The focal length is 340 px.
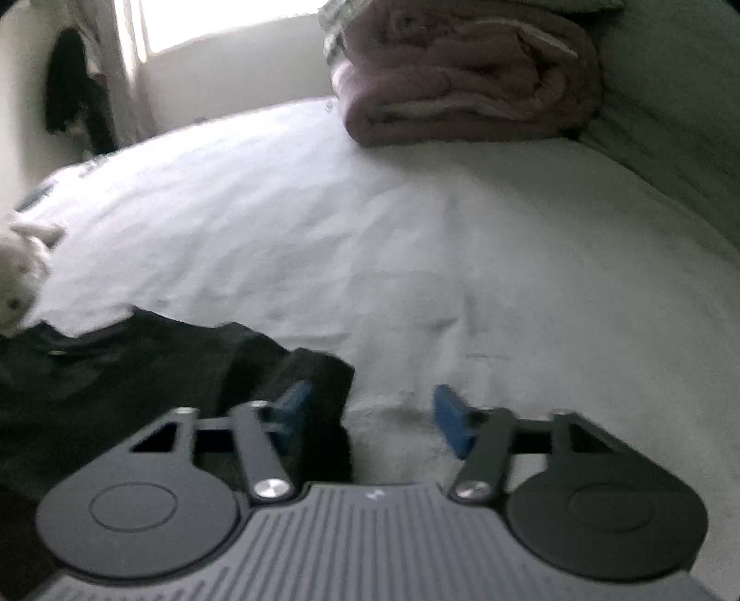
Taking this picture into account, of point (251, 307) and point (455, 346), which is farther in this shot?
point (251, 307)

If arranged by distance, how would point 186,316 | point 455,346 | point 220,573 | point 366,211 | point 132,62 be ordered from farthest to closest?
point 132,62 → point 366,211 → point 186,316 → point 455,346 → point 220,573

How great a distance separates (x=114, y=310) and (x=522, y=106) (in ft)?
2.20

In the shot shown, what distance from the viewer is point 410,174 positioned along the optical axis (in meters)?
0.42

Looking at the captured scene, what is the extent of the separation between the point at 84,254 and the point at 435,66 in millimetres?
630

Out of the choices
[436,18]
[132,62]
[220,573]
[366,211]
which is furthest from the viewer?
[132,62]

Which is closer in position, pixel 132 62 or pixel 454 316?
pixel 454 316

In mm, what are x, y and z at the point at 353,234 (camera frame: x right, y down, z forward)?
(-19, -70, 320)

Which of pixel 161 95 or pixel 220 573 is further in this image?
pixel 161 95

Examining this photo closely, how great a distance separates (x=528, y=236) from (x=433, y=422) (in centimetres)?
20.6

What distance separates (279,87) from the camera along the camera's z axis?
167.8 cm

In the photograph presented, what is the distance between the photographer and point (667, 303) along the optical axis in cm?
21.0

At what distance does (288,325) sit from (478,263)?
0.511 feet

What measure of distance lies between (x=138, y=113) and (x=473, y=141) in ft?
7.11

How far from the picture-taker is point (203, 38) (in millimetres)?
1413

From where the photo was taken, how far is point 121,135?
1.58 m

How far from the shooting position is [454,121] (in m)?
0.52

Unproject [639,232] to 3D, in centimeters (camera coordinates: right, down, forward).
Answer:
(28.4, -8.1, 28.5)

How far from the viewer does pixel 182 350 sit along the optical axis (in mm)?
224

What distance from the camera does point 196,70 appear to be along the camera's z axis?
1.53 metres

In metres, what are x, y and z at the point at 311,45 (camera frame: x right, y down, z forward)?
(-0.359, -1.497, 1.534)

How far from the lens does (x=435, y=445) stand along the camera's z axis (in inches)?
6.51

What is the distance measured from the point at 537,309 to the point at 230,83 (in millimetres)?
2179
